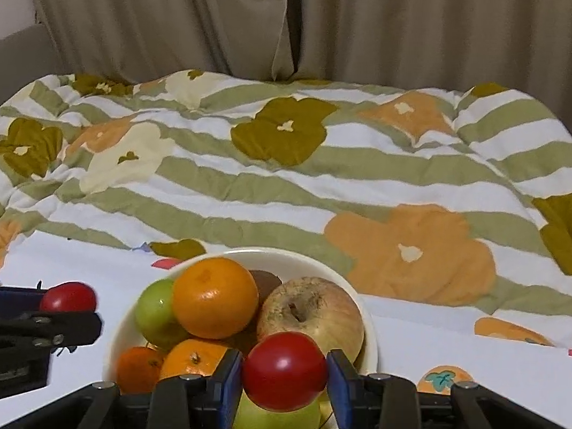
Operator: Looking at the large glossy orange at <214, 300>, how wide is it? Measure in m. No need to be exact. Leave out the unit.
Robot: 0.06
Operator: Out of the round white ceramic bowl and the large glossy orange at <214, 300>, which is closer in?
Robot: large glossy orange
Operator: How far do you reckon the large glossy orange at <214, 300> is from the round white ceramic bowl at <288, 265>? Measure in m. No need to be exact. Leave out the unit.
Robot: 0.10
